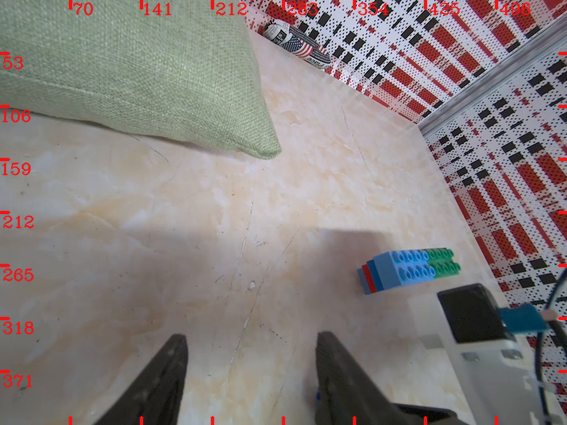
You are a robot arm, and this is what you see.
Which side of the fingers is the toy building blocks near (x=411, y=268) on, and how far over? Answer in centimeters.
Probably 16.2 cm to the right.
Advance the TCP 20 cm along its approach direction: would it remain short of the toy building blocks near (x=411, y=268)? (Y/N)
N
